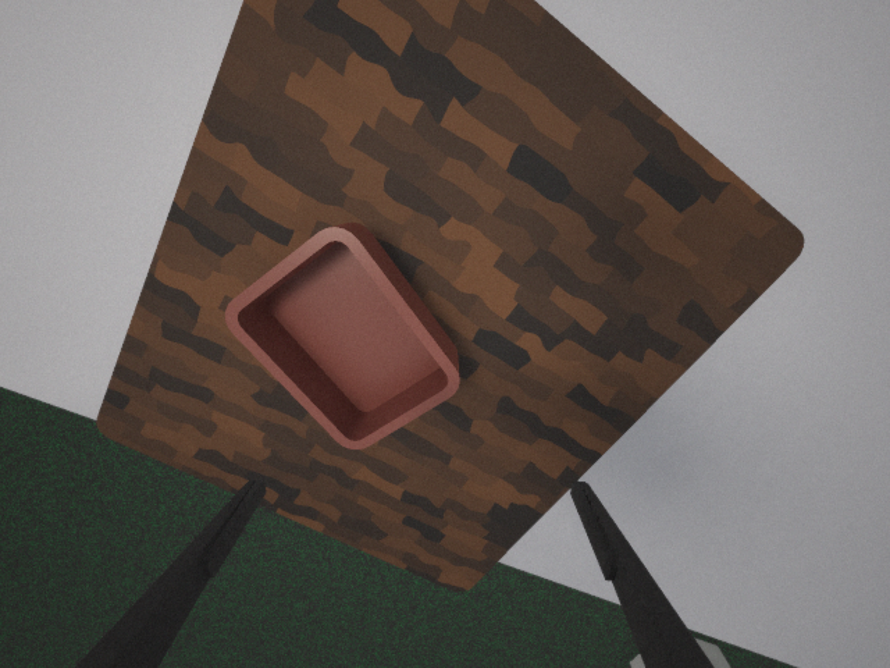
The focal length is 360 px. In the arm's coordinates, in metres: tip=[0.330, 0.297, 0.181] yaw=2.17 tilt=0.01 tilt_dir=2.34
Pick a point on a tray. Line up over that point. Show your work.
Tray: pixel (346, 337)
Where the gripper would land: (431, 343)
Gap right in the image ≈ -0.064 m
Gap up in the image ≈ -0.010 m
Image right, in the arm's axes = (cos(yaw), sin(yaw)) = (cos(2.17), sin(2.17)) = (-0.564, 0.826)
Image up, in the arm's axes = (-sin(yaw), cos(yaw)) = (-0.826, -0.564)
Move = gap right × image right + gap up × image up = -0.064 × (-0.564, 0.826) + (-0.010) × (-0.826, -0.564) = (0.044, -0.047) m
Target = tip + move = (0.330, 0.297) + (0.044, -0.047) = (0.374, 0.250) m
Distance to move = √(0.044² + (-0.047)²) = 0.064 m
Lined up to begin with (within 0.02 m)? 0.064 ≥ 0.02, so no
